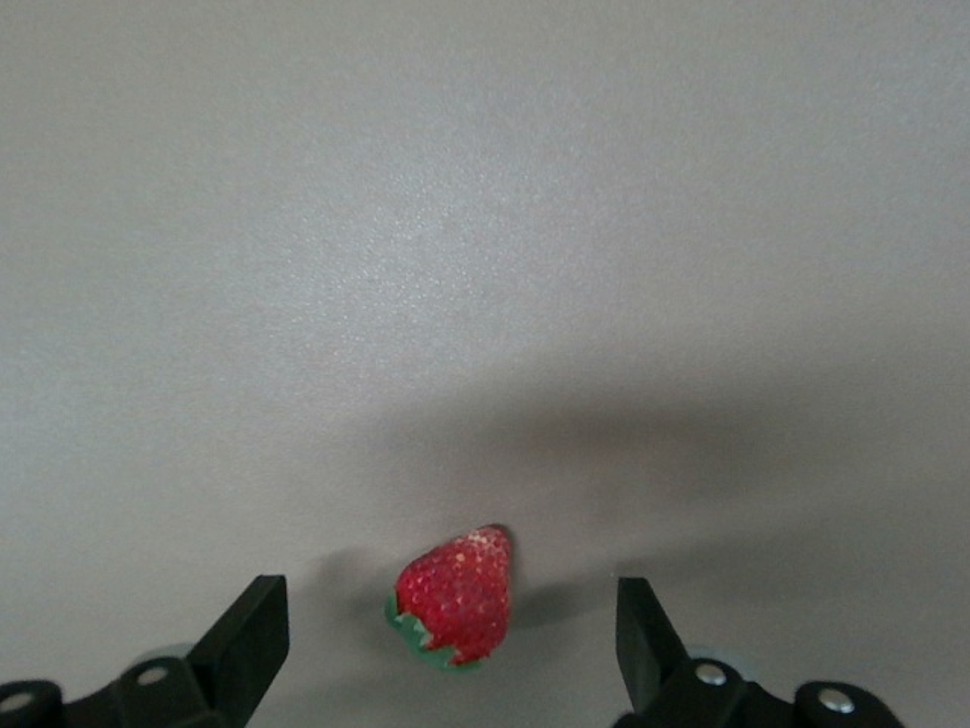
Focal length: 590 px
### Tell me the distance from the viewpoint to the strawberry seen at (449, 599). No need to be exact.
About 14 cm

